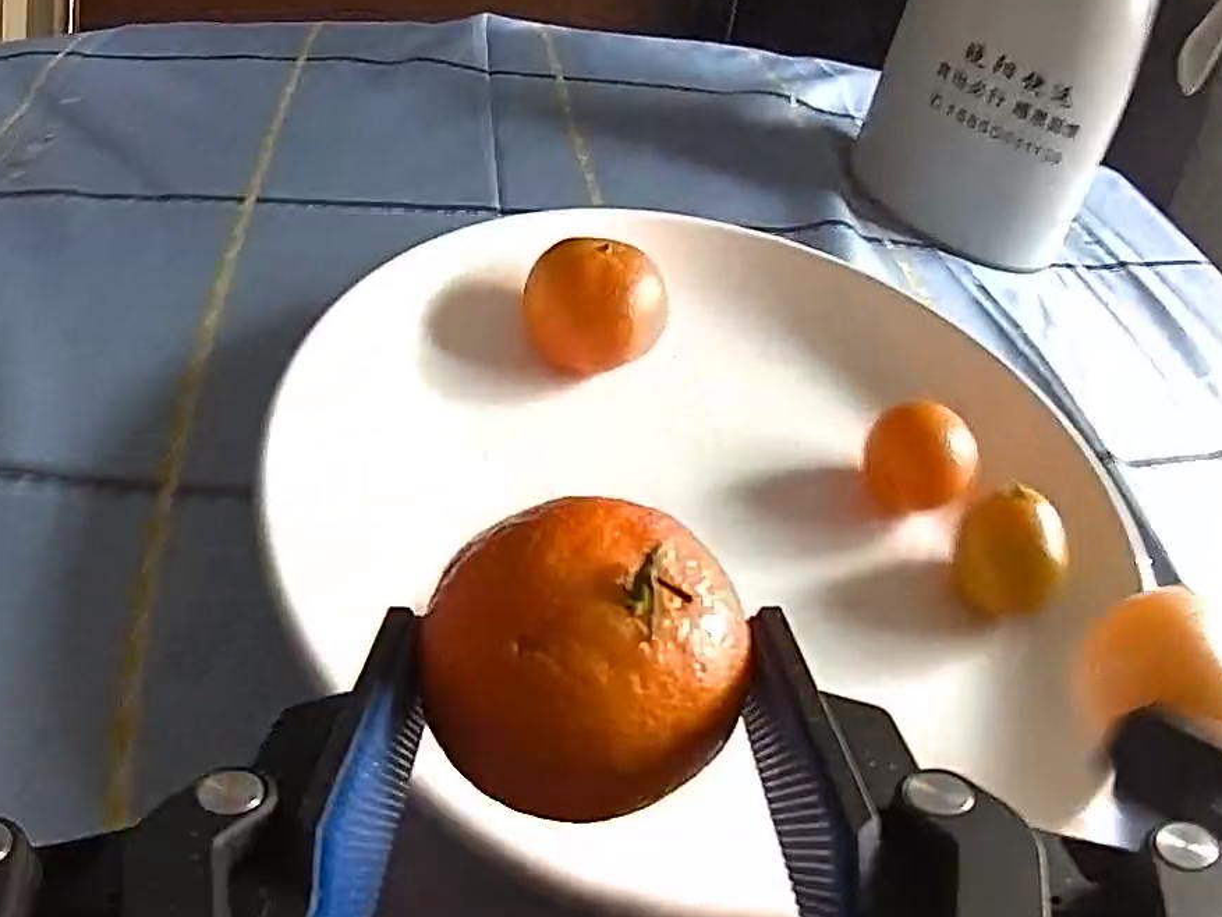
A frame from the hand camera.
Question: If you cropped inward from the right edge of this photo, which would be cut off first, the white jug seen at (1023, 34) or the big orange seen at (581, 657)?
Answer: The white jug.

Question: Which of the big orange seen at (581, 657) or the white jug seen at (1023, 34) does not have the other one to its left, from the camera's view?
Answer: The big orange.

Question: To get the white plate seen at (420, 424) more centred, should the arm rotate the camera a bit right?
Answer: No.

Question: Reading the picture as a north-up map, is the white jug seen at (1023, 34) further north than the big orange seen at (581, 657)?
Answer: Yes.

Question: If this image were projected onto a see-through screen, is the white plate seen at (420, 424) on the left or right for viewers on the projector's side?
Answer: Left.

